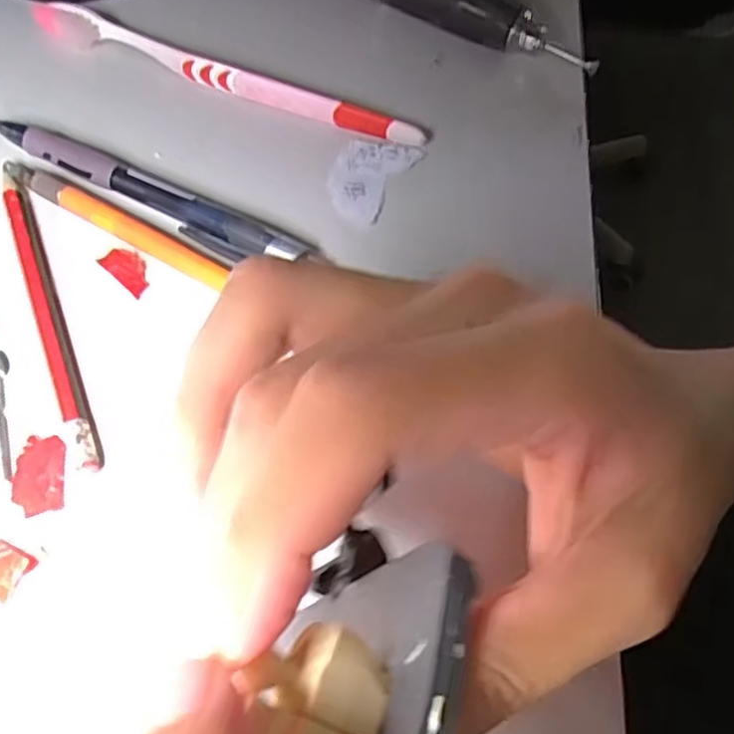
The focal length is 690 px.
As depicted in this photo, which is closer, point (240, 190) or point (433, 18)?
point (240, 190)

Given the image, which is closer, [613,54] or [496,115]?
[496,115]

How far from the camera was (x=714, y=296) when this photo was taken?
1.520m

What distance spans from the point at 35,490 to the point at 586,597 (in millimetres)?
159

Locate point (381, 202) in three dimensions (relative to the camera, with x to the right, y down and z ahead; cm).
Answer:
(0.6, -6.1, 26.4)

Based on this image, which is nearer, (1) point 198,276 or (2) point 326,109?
(1) point 198,276

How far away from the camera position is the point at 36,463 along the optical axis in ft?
0.685

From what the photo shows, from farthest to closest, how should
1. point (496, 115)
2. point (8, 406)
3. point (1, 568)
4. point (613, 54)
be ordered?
1. point (613, 54)
2. point (496, 115)
3. point (8, 406)
4. point (1, 568)

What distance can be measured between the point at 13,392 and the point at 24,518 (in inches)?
1.70

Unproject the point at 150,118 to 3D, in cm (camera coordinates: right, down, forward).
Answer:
(-8.8, -10.1, 28.9)

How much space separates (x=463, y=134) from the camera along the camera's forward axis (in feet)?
0.949

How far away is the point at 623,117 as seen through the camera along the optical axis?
4.606 ft

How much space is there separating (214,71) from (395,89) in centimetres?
7.4

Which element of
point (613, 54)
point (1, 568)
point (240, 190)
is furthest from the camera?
point (613, 54)

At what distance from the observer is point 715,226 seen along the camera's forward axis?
1476 mm

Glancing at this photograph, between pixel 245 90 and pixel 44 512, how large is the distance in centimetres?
18.3

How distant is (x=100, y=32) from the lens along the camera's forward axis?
0.996 ft

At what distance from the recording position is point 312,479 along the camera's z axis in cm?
9.9

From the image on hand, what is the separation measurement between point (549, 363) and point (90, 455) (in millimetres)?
147

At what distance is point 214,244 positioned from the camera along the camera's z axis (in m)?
0.250

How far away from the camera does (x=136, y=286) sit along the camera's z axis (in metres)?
0.243

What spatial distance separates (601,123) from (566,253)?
1.294m

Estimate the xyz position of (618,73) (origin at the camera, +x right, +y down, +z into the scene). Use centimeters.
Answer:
(46.0, -53.4, 129.0)
